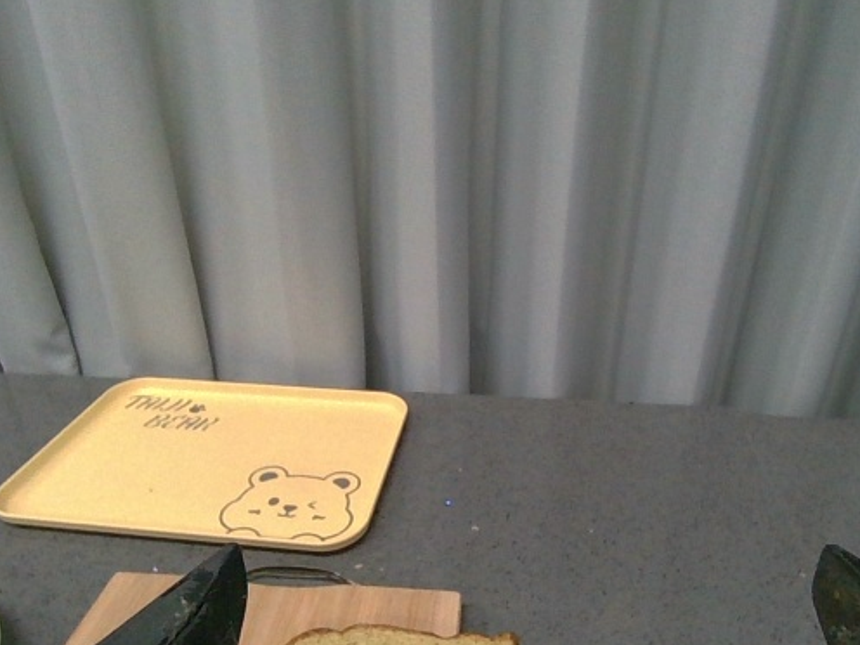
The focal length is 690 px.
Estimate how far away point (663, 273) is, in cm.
66.6
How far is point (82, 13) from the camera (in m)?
0.538
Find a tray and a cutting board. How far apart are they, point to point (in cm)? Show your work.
Tray: pixel (198, 460), depth ~ 61.4 cm
Cutting board: pixel (354, 604), depth ~ 45.4 cm
Difference in the image plane ~ 18.3 cm
Depth difference = 61.4 - 45.4 = 16.0 cm
Total distance = sqrt(difference in the image plane**2 + depth difference**2) = sqrt(18.3**2 + 16.0**2) = 24.3 cm
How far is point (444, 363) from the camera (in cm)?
71.5
